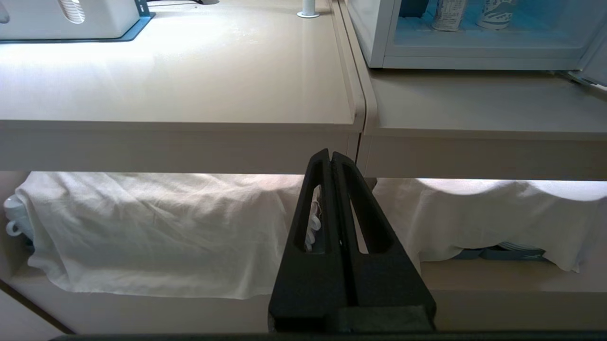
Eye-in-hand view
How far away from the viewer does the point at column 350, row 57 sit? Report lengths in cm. ~52.4 centimeters
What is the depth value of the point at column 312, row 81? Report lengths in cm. ~51.3 centimeters
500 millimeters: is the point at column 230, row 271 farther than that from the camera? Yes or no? yes
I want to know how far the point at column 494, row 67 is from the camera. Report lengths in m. ~0.523 meters
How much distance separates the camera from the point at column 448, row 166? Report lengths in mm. ~472 millimeters
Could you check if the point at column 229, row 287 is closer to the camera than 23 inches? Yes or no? no
